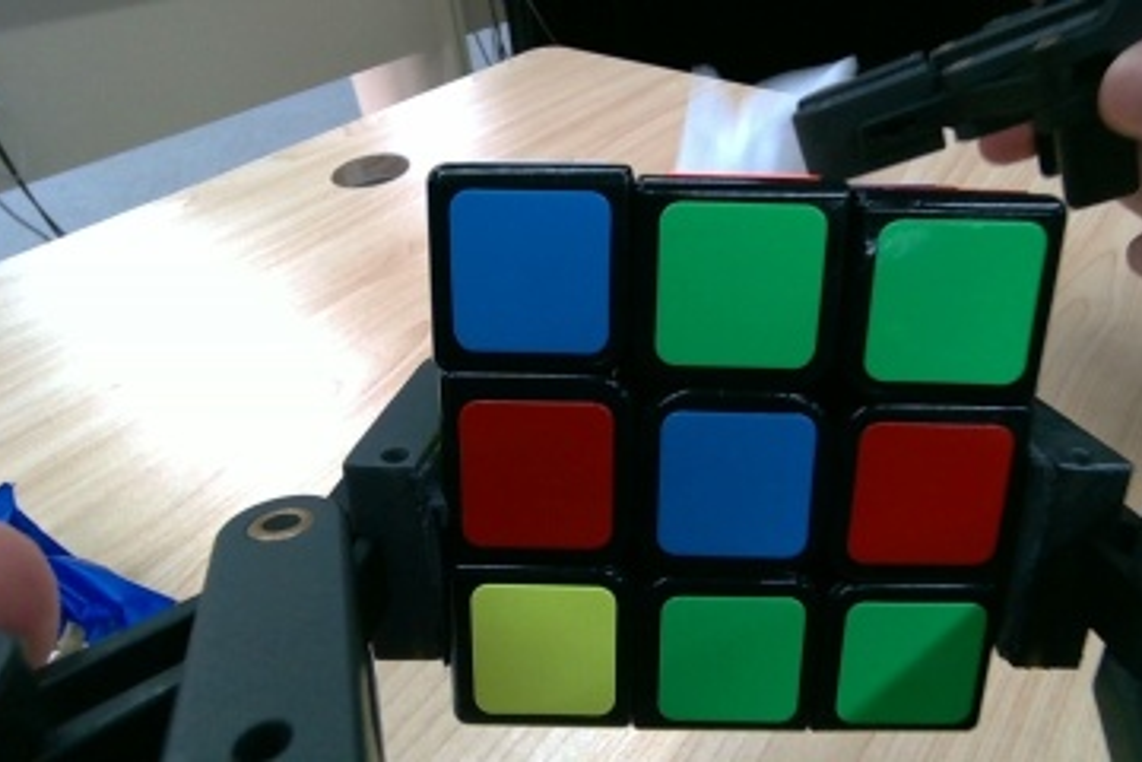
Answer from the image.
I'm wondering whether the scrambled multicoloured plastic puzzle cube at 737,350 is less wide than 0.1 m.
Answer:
yes
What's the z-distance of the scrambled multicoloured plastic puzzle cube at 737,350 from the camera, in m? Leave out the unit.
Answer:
0.071
